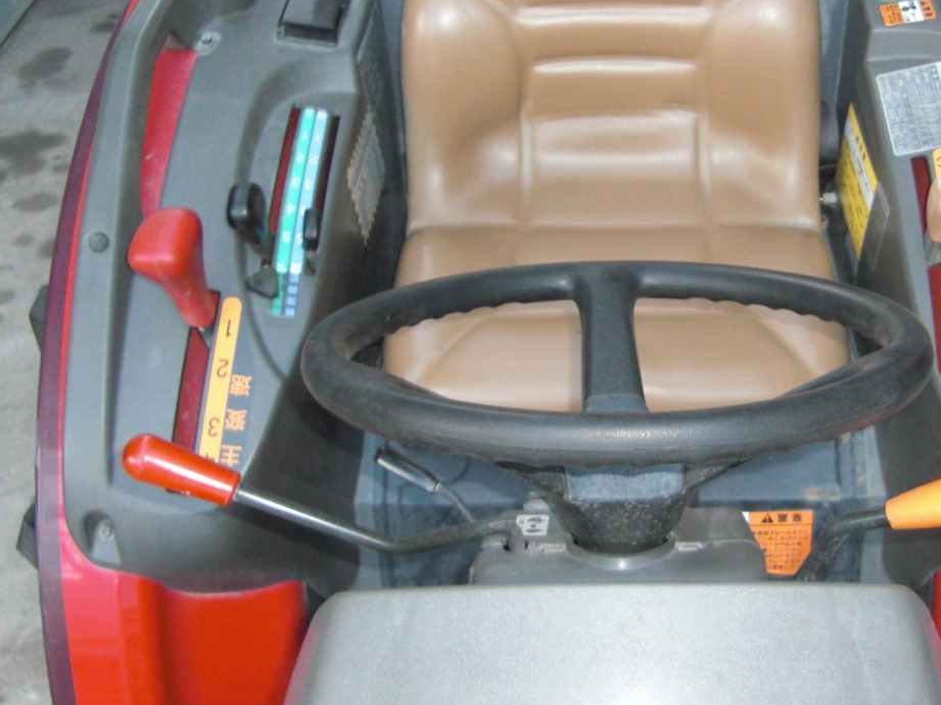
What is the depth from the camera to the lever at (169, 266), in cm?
117.7
